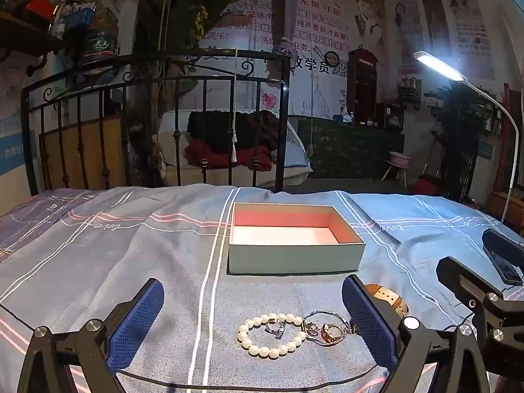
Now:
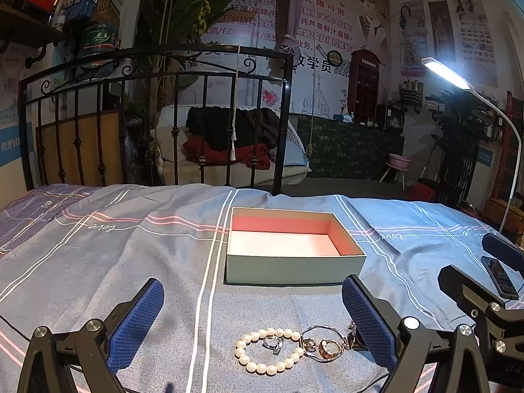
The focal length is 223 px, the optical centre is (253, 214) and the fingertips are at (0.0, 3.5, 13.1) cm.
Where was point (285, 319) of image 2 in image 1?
[287, 305]
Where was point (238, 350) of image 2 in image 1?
[241, 334]
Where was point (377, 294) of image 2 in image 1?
[378, 281]
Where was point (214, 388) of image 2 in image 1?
[216, 370]
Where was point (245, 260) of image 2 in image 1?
[248, 249]
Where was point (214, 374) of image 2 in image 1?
[216, 357]
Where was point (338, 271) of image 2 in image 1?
[339, 259]
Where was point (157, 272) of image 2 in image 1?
[161, 265]
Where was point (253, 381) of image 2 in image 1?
[256, 364]
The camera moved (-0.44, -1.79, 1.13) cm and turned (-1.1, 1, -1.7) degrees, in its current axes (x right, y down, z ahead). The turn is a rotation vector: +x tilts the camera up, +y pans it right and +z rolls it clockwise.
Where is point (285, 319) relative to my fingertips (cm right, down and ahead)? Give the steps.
In image 1: (287, 305)
Lens distortion: too large to triangulate
Depth ~ 23.5 cm
Right of the camera ~ 3.6 cm
Down from the camera ~ 12.1 cm
Offset = (right, down, depth) - fingertips = (3.6, 12.1, 23.5) - (0.0, 3.5, 13.1) = (3.6, 8.6, 10.4) cm
Between the fingers? no
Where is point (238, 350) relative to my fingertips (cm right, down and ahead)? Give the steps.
In image 1: (241, 334)
Lens distortion: too large to triangulate
Depth ~ 18.5 cm
Right of the camera ~ -1.4 cm
Down from the camera ~ 13.0 cm
Offset = (right, down, depth) - fingertips = (-1.4, 13.0, 18.5) - (0.0, 3.5, 13.1) = (-1.4, 9.5, 5.4) cm
Between the fingers? no
